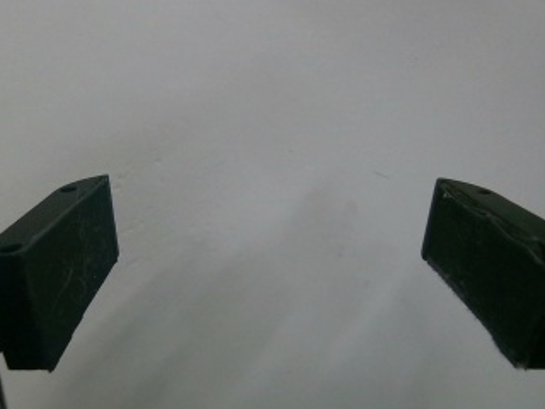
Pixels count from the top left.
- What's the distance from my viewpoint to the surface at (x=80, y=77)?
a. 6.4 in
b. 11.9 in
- a
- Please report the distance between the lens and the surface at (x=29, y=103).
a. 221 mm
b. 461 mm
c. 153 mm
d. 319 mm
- c
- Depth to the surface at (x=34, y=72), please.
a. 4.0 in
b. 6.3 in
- b
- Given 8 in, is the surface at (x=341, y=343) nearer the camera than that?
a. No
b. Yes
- b
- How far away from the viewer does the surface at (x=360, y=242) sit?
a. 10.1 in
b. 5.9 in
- b
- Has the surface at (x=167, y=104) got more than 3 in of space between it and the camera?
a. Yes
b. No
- a
